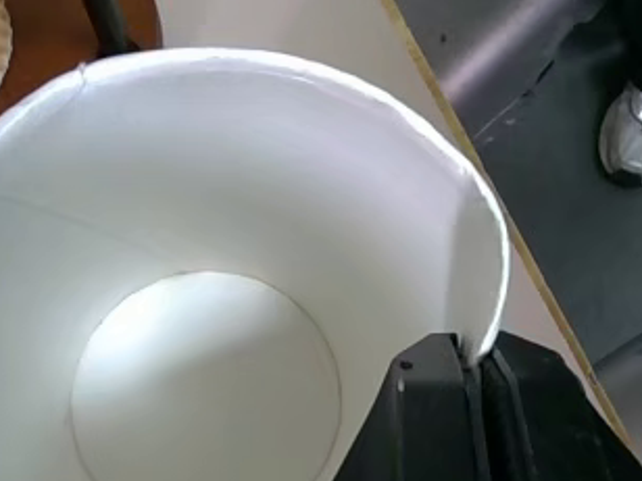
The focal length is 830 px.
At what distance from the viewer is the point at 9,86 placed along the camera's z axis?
0.205 metres

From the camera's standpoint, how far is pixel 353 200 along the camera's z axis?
4.31 inches

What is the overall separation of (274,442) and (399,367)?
0.070 m

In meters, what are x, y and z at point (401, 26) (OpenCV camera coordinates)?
(0.022, -0.057, 0.221)

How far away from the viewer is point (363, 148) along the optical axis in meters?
0.097

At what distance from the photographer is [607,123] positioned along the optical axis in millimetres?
988

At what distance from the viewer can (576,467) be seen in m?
0.065

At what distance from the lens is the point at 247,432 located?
0.144 metres

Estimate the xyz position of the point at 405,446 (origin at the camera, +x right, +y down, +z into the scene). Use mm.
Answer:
(7, 18, 68)

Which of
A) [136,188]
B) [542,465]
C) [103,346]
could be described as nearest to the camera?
[542,465]

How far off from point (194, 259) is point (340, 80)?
61mm

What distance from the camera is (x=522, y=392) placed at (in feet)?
0.242

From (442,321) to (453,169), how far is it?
22mm

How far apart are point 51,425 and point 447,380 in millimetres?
76

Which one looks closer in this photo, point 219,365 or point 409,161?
point 409,161

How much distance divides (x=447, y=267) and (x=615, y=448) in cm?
3.7

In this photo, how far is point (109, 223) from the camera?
121mm

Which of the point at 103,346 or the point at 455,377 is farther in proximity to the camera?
the point at 103,346

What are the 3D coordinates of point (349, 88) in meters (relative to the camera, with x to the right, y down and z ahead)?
(0.003, -0.016, 0.088)

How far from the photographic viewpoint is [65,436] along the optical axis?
132mm

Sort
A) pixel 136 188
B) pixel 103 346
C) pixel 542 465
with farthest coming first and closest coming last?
pixel 103 346 > pixel 136 188 > pixel 542 465

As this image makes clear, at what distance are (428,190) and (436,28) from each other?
0.986 ft

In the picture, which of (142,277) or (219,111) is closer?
(219,111)
